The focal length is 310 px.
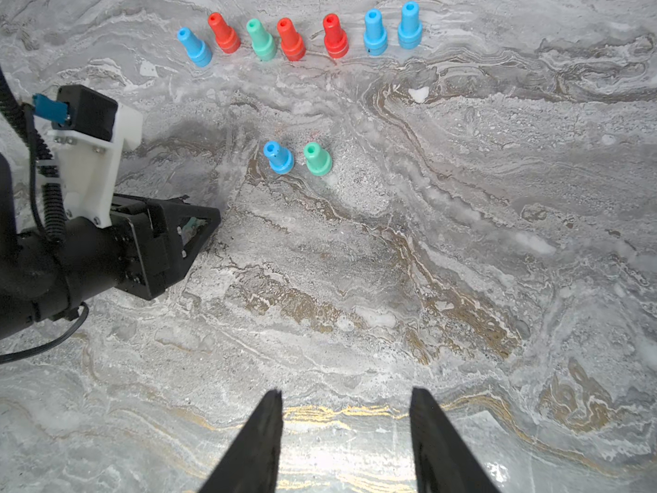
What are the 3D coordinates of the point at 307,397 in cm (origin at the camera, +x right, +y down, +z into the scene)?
(-1.9, 12.8, 29.4)

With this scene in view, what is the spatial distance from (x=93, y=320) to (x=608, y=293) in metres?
0.508

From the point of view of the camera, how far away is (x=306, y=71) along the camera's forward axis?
1.179ft

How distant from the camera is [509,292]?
0.869 ft

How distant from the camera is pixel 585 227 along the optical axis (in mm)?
258

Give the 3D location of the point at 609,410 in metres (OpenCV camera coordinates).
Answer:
(0.219, 0.118, 0.233)

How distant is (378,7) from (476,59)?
13.2cm

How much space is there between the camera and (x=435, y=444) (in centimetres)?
7.2

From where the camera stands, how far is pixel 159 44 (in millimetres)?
426

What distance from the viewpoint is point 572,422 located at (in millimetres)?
239

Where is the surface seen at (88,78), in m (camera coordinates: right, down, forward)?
(-0.332, -0.218, 0.446)

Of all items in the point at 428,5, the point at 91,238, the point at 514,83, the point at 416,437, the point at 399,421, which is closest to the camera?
the point at 416,437

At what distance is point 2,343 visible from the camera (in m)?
0.392

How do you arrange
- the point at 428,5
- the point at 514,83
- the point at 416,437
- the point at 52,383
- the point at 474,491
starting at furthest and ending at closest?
the point at 52,383 > the point at 428,5 > the point at 514,83 > the point at 416,437 > the point at 474,491

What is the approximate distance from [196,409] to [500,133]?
38.8 centimetres

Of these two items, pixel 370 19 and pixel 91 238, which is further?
pixel 370 19

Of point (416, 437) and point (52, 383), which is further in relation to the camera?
point (52, 383)

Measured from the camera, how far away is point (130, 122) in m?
0.259

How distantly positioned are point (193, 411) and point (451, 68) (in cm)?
41.6

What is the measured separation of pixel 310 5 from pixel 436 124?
220 mm

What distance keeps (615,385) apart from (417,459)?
0.251m

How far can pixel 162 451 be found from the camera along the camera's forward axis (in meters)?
0.320

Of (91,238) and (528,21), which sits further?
(528,21)
